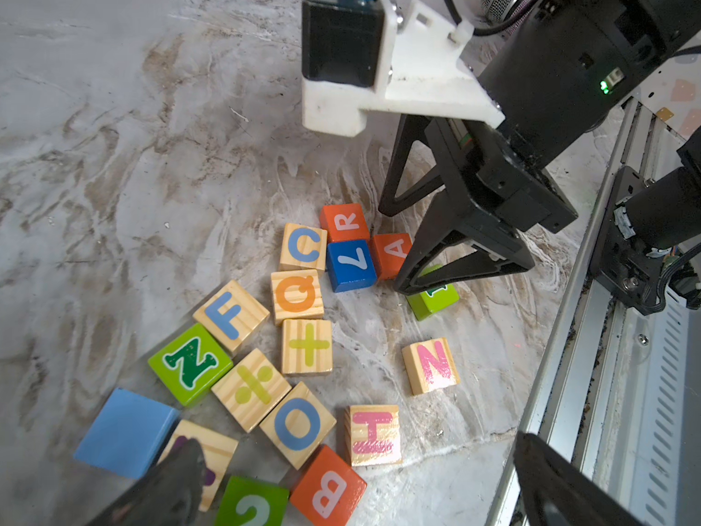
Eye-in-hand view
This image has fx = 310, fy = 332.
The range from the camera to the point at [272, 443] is 16.8 cm.
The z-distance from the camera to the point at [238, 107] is 26.7 cm.
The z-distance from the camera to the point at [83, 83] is 23.6 cm.
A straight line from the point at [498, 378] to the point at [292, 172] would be 21.6 cm long.
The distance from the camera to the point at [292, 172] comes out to 25.2 cm.
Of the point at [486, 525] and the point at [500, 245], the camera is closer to the point at [500, 245].
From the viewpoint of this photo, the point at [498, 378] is 22.3 cm away.
